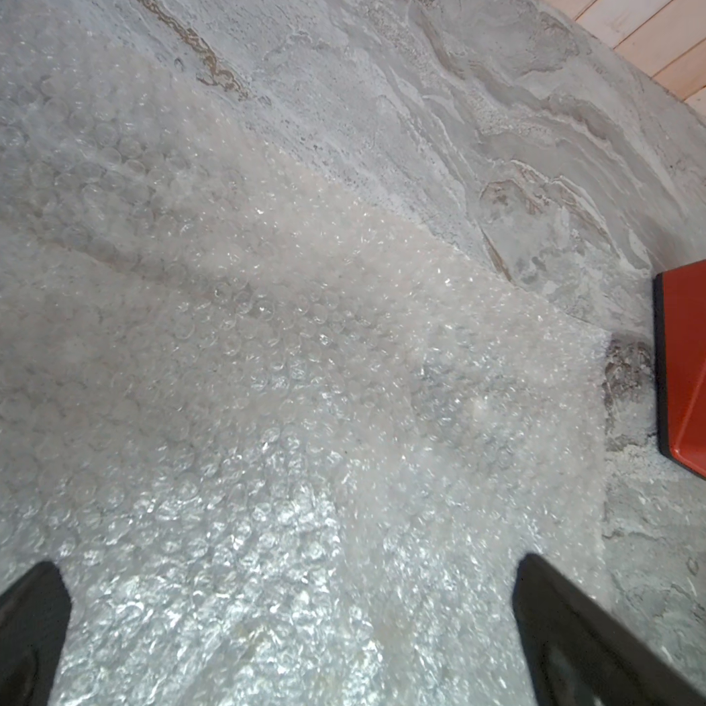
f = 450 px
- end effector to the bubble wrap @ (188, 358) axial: 11 cm.
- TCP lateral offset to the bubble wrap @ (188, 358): Left 4 cm.
